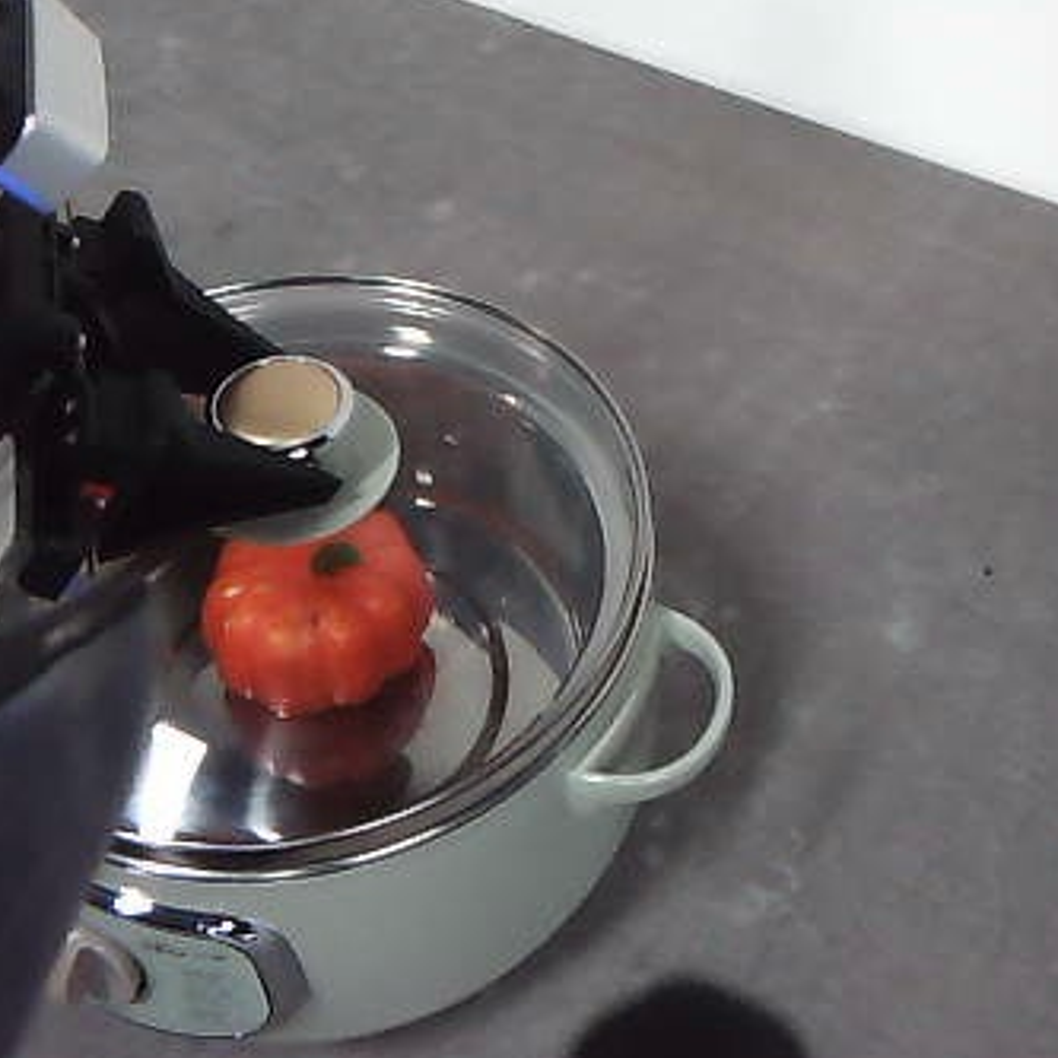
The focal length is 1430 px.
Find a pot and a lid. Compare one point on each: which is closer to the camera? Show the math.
Pot: at (332, 875), depth ~ 40.5 cm
Lid: at (516, 494), depth ~ 56.2 cm
Depths: 40.5 < 56.2
Closer to the camera: pot
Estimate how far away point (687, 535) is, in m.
0.670
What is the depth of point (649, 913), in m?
0.539
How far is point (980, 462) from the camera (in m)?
0.714
